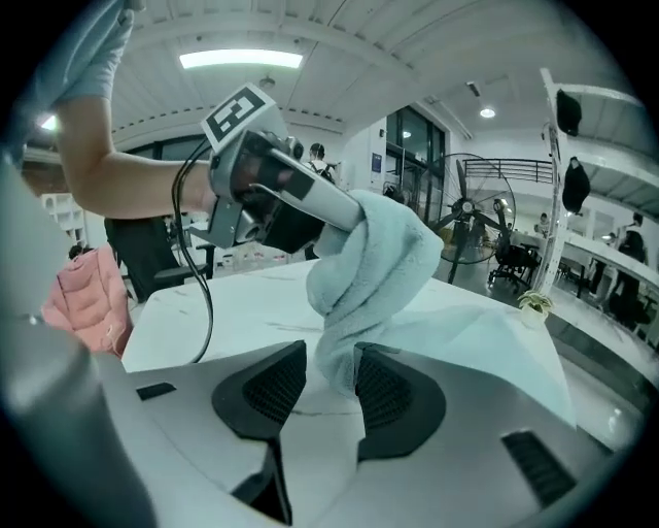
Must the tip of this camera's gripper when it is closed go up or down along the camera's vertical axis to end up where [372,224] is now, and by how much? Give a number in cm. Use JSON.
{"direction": "up", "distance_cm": 8.3}

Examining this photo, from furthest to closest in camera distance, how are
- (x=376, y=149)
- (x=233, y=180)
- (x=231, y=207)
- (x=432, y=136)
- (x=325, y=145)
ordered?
(x=432, y=136) > (x=376, y=149) > (x=325, y=145) > (x=231, y=207) > (x=233, y=180)

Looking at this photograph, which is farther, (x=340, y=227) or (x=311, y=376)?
(x=311, y=376)

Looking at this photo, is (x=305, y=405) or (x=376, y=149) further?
(x=376, y=149)

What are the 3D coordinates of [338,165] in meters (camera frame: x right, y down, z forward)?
(0.145, -1.884, 2.588)

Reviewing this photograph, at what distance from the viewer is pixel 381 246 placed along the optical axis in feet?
0.351

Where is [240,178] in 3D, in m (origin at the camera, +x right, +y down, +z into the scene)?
(-0.072, -0.070, 0.104)

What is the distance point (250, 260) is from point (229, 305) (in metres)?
2.548

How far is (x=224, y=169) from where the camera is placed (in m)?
0.094

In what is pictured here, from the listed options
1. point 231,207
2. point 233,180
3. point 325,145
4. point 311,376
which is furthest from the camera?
point 325,145

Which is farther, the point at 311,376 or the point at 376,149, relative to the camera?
the point at 376,149

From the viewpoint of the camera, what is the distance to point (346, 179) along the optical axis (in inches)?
119.62

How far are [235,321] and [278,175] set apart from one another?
0.753 ft

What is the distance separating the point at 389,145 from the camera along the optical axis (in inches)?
134.91

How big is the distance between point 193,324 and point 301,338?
0.185 meters

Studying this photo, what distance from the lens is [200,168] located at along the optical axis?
125mm

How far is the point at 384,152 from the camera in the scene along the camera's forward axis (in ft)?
10.592

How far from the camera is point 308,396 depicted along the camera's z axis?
0.128 metres

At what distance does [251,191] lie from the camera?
120 mm

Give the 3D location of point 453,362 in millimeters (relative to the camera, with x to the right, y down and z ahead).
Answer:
(166, 129, 157)

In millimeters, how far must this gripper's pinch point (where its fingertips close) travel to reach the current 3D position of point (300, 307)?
181

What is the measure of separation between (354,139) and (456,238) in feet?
10.607

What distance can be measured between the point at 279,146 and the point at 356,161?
3.726 meters

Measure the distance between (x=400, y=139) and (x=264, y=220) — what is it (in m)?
5.406

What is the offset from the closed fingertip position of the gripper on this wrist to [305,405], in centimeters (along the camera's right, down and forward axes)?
(-1.7, 8.0, 1.2)

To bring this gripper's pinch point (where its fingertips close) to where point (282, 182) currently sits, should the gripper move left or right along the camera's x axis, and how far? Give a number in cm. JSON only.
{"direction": "left", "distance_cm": 3.0}

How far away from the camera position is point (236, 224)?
0.128m
